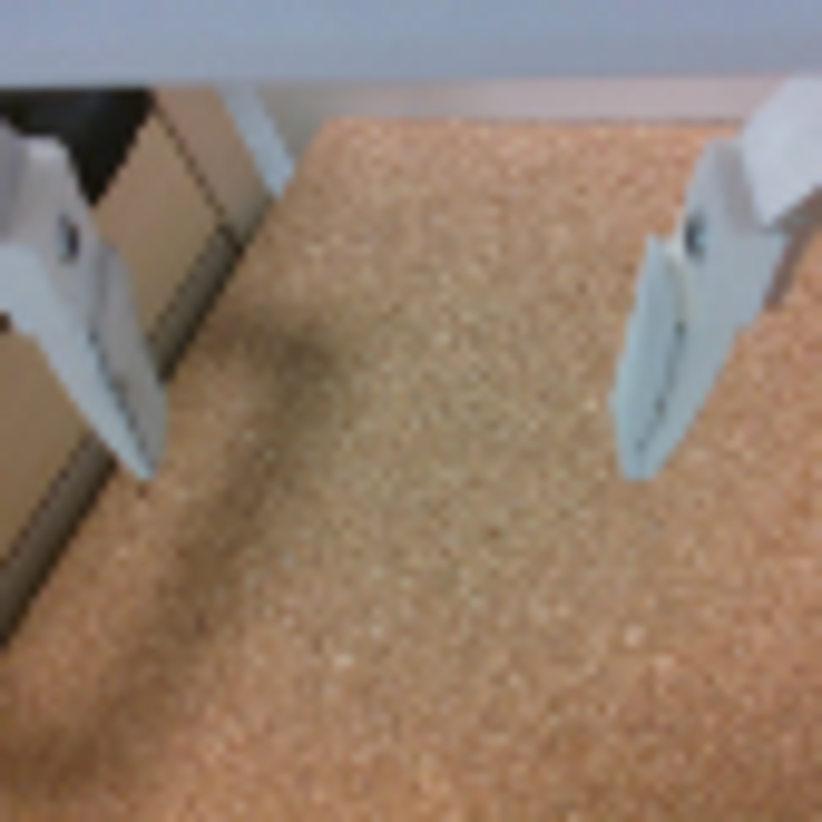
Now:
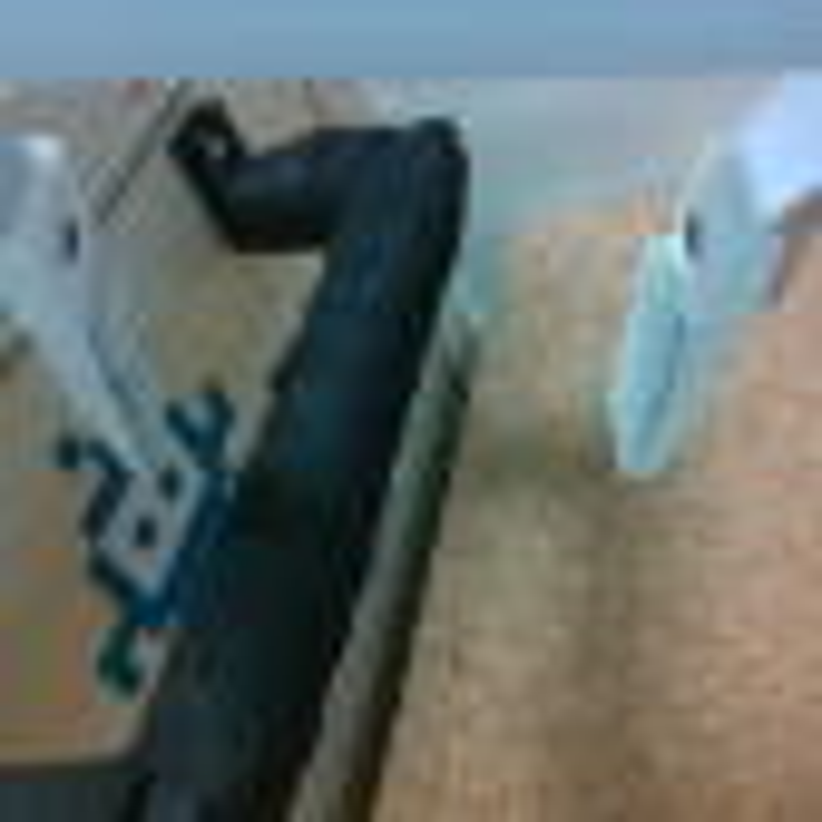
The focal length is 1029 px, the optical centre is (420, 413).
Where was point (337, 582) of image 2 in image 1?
out of view
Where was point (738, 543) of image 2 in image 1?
[366, 433]
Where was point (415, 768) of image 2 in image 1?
[86, 558]
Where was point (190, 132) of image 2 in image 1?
out of view
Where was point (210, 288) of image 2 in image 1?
out of view
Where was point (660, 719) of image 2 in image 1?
[258, 553]
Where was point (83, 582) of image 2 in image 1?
out of view
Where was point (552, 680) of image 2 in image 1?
[201, 511]
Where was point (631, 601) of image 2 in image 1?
[277, 463]
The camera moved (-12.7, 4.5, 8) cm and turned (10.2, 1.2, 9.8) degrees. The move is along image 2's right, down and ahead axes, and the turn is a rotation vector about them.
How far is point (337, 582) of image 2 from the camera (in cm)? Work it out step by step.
Match in image 1: out of view, so can't triangulate
Estimated depth ~ 19.3 cm
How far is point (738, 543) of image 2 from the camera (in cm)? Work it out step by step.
Match in image 1: (366, 433)
Lens distortion: small
Corrected for the turn = (366, 433) rotated by (-10.2, -1.2, -9.8) degrees = (363, 629)
Parallax in x = 363 - 738 = -375 px
Pixels from centre = 363 - 420 = -57 px
Depth = (focal length * move right - pixels from centre * move ahead) / parallax = (1029 * (-12.7) - (-57) * 8) / (-375) = (-13068.3 - (-456)) / (-375) = -12612.3 / (-375) = 33.6 cm
